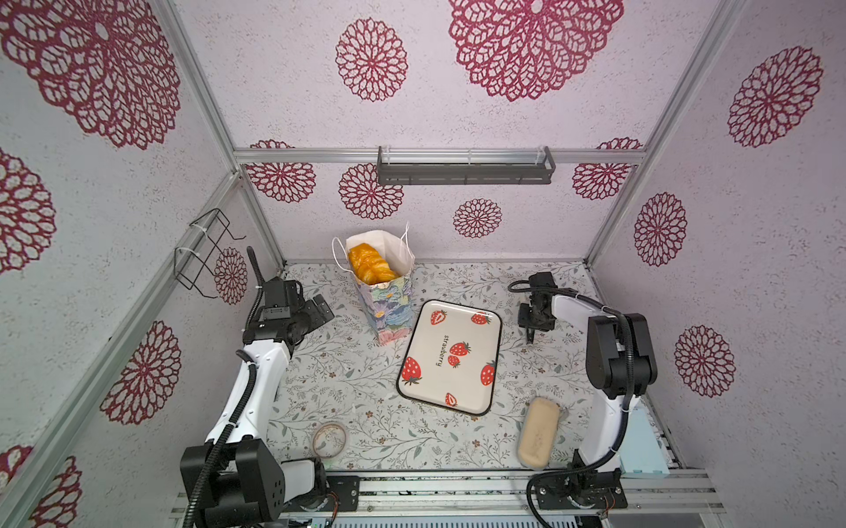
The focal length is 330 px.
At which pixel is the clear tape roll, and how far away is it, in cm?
(331, 437), 84.3 cm
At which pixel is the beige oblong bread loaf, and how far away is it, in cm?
(540, 420), 83.8 cm
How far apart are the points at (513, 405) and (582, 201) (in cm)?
70.6
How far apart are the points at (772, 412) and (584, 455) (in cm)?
36.7
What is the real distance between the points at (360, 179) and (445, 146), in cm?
28.0
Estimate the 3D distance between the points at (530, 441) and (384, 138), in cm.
88.7
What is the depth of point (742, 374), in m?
0.700
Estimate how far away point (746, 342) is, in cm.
69.4
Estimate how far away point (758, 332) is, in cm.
66.6
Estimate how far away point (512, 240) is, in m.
1.225
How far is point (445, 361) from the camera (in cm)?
97.8
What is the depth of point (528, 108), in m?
0.863
